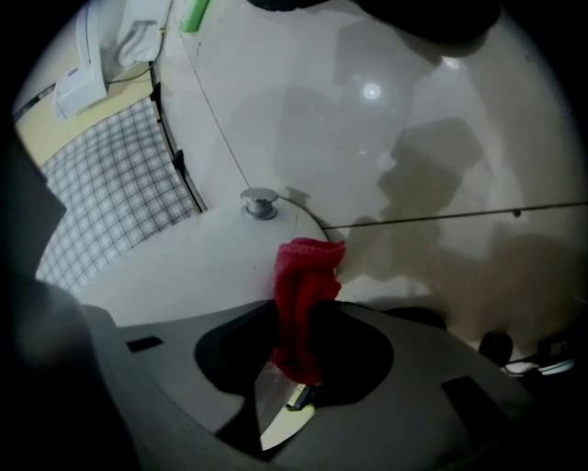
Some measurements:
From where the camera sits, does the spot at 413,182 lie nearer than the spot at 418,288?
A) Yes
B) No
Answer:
A) Yes
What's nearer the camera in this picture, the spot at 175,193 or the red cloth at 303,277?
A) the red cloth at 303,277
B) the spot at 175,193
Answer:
A) the red cloth at 303,277
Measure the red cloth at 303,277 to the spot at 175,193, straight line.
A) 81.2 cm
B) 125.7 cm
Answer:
A) 81.2 cm
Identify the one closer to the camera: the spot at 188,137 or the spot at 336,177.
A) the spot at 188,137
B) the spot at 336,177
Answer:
B) the spot at 336,177
